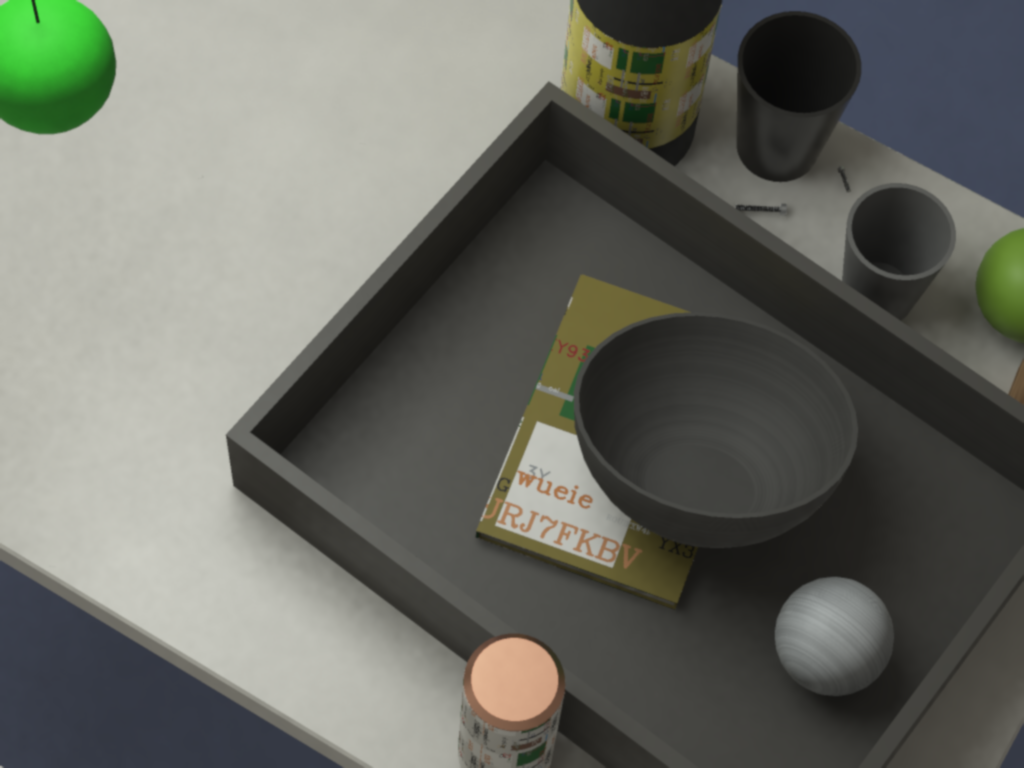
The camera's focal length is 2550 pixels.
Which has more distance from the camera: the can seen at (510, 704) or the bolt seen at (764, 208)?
bolt

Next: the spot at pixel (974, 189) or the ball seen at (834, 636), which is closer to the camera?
ball seen at (834, 636)

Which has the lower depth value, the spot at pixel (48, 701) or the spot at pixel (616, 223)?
spot at pixel (616, 223)

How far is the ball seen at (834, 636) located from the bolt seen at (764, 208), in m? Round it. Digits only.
0.3

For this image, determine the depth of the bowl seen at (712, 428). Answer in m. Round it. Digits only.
1.5

